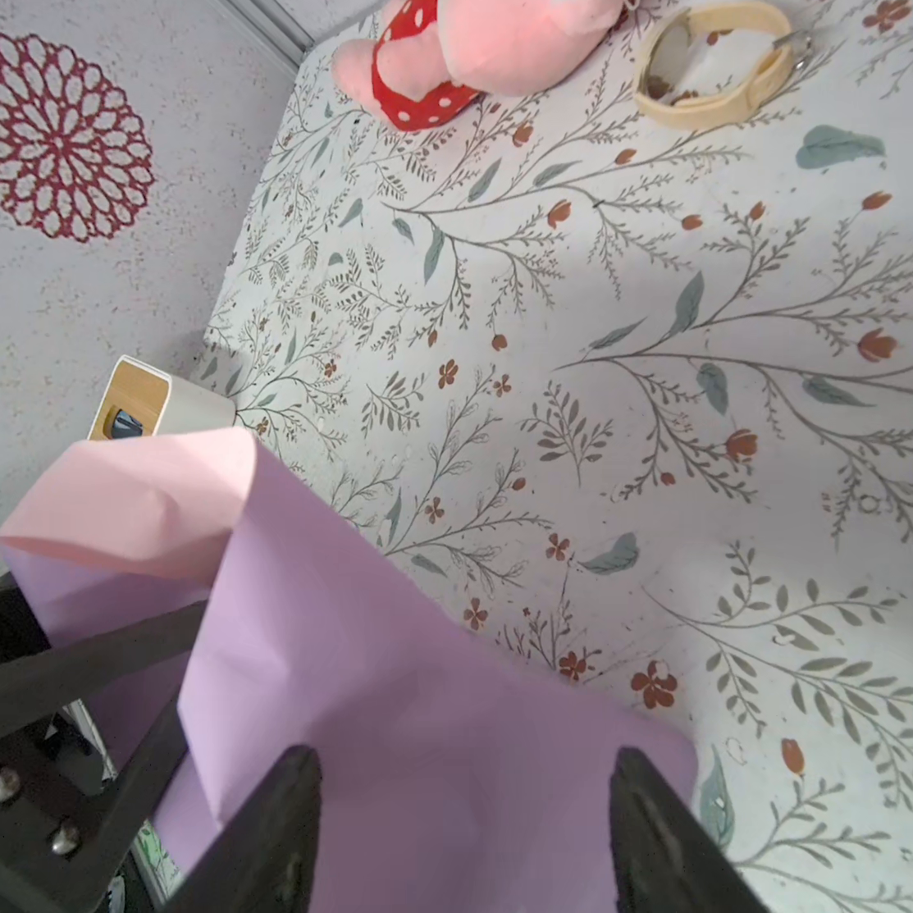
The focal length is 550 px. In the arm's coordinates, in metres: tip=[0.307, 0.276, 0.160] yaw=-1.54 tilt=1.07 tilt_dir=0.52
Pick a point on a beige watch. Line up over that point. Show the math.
Beige watch: pixel (723, 107)
Spot straight below the gripper: (723, 748)
Offset right in the image ~ 0.053 m
Offset up in the image ~ 0.238 m
Image right, in the arm's axes = (cos(yaw), sin(yaw)) = (cos(-1.54), sin(-1.54)) = (0.031, -1.000)
Image up, in the arm's axes = (-sin(yaw), cos(yaw)) = (1.000, 0.031)
Move = offset right * image right + offset up * image up = 0.053 * (0.031, -1.000) + 0.238 * (1.000, 0.031) = (0.240, -0.046) m
Goal = tip + move = (0.307, 0.276) + (0.240, -0.046) = (0.547, 0.230) m
Distance to move = sqrt(0.240**2 + (-0.046)**2) = 0.244 m
Lined up to begin with (within 0.02 m)? 0.244 >= 0.02, so no
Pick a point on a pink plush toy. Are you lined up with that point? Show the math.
Pink plush toy: pixel (466, 42)
Spot straight below the gripper: (723, 748)
Offset right in the image ~ -0.047 m
Offset up in the image ~ 0.322 m
Image right, in the arm's axes = (cos(yaw), sin(yaw)) = (cos(-1.54), sin(-1.54)) = (0.031, -1.000)
Image up, in the arm's axes = (-sin(yaw), cos(yaw)) = (1.000, 0.031)
Move = offset right * image right + offset up * image up = -0.047 * (0.031, -1.000) + 0.322 * (1.000, 0.031) = (0.321, 0.057) m
Goal = tip + move = (0.307, 0.276) + (0.321, 0.057) = (0.628, 0.333) m
Distance to move = sqrt(0.321**2 + 0.057**2) = 0.326 m
Lined up (within 0.02 m)? 0.326 >= 0.02, so no
